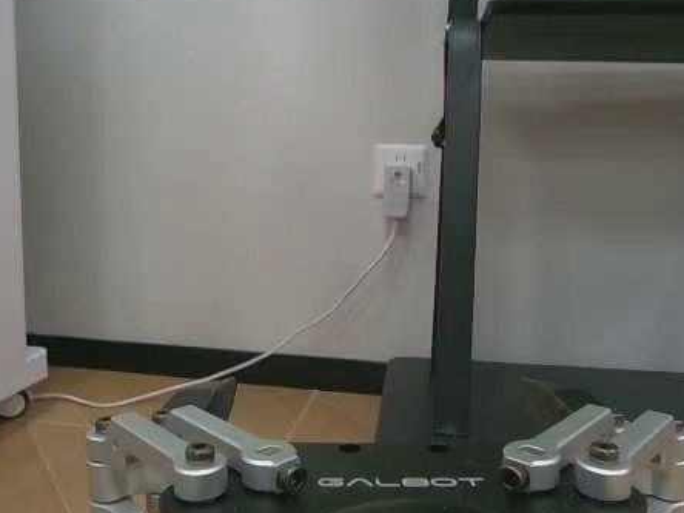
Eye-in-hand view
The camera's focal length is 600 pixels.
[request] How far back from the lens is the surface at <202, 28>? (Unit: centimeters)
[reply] Approximately 104.2 cm
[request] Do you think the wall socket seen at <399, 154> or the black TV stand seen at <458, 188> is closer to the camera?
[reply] The black TV stand
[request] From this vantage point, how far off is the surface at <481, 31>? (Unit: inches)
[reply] Approximately 29.1 in
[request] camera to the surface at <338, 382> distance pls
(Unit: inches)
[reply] Approximately 42.5 in
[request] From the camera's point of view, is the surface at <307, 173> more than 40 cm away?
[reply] Yes
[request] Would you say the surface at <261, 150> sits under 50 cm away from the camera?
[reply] No
